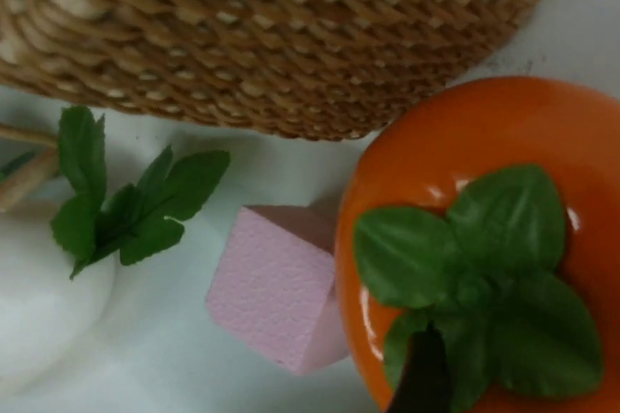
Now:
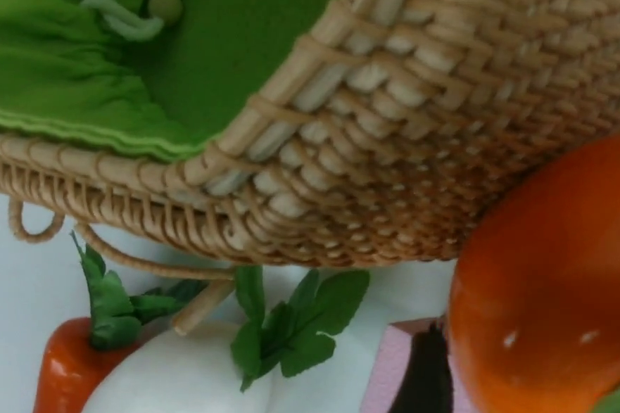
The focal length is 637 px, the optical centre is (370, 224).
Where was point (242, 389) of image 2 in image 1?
[71, 276]
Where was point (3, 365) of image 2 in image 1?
out of view
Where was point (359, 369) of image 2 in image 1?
[215, 262]
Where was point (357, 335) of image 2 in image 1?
[215, 224]
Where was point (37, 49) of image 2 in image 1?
out of view
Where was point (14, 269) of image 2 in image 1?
out of view
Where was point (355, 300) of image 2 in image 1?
[211, 183]
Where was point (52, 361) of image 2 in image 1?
out of view
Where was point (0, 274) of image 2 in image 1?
out of view
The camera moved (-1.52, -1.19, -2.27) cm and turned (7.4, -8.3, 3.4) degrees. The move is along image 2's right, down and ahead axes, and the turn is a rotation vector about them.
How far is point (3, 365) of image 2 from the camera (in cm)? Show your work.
In image 1: out of view, so can't triangulate
Depth by eye: about 42.3 cm
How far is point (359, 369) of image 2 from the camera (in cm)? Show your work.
In image 1: (215, 262)
Lens distortion: small
With the camera's turn undone = (215, 262) rotated by (-7.4, 8.3, -3.4) degrees = (313, 350)
Parallax in x = 313 - 359 = -46 px
Pixels from centre = 313 - 370 = -57 px
Depth = (focal length * move right - pixels from centre * move ahead) / parallax = (637 * (-1.52) - (-57) * (-2.27)) / (-46) = (-968.24 - 129.39) / (-46) = -1097.63 / (-46) = 23.9 cm
